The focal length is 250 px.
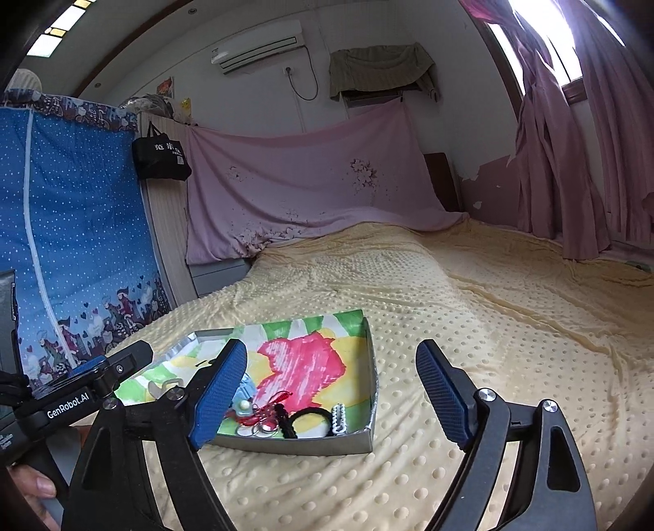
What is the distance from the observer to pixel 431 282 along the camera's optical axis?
56.7 centimetres

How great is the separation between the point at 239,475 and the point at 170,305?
1421mm

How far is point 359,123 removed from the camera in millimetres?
1583

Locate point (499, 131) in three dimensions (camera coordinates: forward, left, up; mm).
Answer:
(883, -850, 720)

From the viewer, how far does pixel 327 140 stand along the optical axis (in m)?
1.630

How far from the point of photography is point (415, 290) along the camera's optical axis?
535 millimetres

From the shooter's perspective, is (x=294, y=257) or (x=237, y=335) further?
(x=294, y=257)

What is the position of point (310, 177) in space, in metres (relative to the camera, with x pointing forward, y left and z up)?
(1.652, 0.127, 0.682)

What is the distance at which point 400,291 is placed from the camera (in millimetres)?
547

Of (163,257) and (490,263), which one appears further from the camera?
(163,257)

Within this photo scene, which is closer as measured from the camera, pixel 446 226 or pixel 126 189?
pixel 126 189

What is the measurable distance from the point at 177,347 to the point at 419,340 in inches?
16.84

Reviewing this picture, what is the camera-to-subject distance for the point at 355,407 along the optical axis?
24.2 centimetres

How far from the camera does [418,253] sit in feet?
2.804

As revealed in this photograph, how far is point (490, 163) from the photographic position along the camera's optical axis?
1.089 meters

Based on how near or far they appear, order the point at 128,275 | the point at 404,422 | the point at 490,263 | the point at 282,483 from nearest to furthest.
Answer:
the point at 282,483 < the point at 404,422 < the point at 490,263 < the point at 128,275

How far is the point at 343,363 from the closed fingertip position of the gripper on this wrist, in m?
0.228

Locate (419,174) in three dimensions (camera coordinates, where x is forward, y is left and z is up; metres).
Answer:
(1.572, -0.632, 0.704)

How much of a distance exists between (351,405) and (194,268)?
1.551 metres

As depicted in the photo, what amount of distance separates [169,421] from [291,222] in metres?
1.484

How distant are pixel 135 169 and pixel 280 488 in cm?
157.1

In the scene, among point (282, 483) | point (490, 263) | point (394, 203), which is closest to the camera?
point (282, 483)

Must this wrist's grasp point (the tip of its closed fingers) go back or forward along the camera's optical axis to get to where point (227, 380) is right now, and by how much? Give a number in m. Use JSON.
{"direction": "back", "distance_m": 0.040}

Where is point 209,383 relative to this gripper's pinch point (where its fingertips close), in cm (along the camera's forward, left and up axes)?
(-5.2, 4.4, -0.2)

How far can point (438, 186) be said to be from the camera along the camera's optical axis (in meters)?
1.580

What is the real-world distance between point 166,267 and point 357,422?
1495mm

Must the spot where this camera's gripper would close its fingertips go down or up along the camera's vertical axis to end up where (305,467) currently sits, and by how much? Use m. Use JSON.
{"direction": "down", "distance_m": 0.134}
